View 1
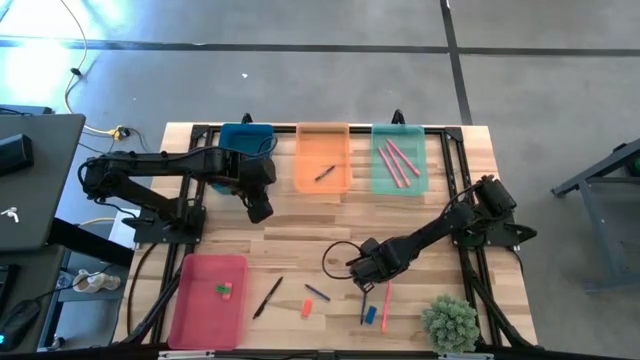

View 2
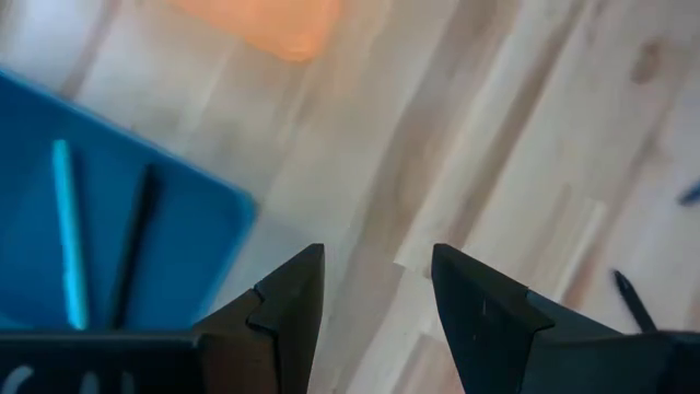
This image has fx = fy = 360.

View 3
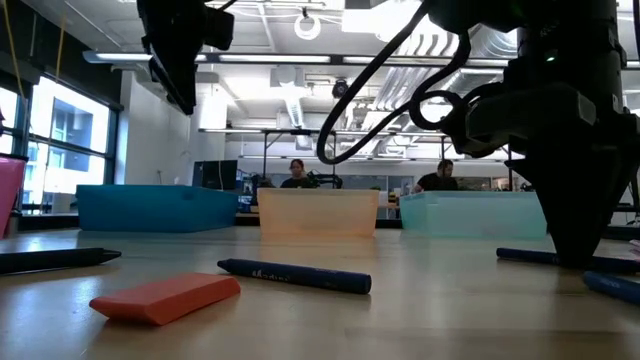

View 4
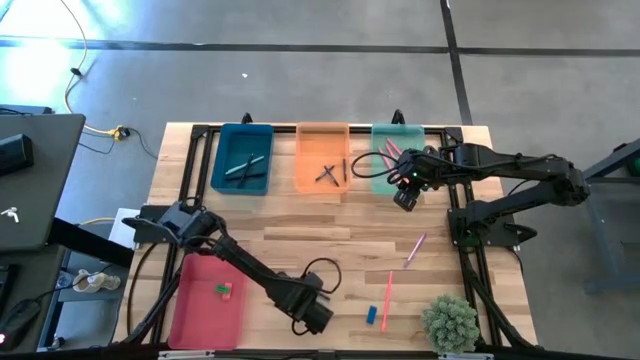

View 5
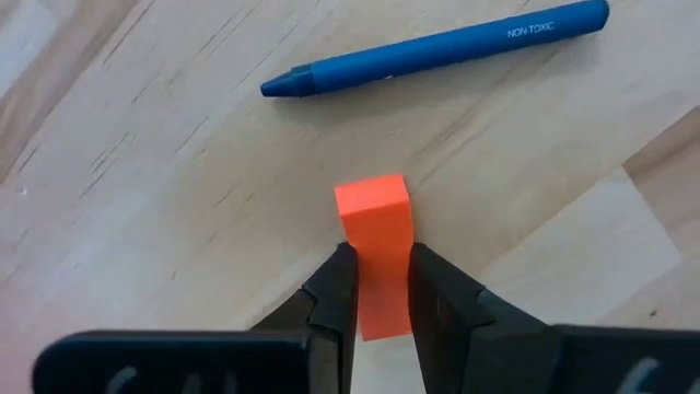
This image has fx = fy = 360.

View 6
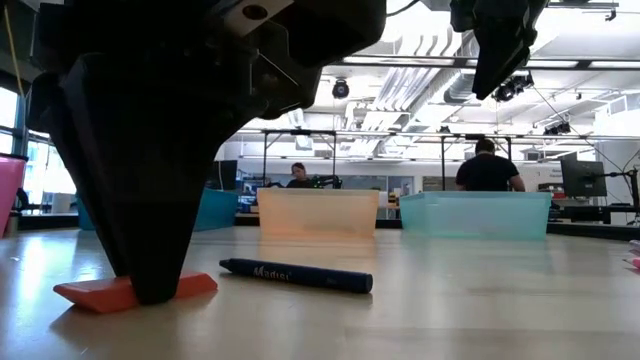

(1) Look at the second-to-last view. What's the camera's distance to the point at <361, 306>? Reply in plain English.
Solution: The point at <361, 306> has a depth from the camera of 104 mm.
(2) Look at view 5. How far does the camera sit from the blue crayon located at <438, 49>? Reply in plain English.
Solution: The distance from the camera to the blue crayon located at <438, 49> comes out to 86 mm.
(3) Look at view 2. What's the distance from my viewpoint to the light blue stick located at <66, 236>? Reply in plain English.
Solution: The distance from the camera to the light blue stick located at <66, 236> comes out to 258 mm.
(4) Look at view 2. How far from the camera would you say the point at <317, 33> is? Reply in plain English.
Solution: The point at <317, 33> sits 264 mm from the camera.
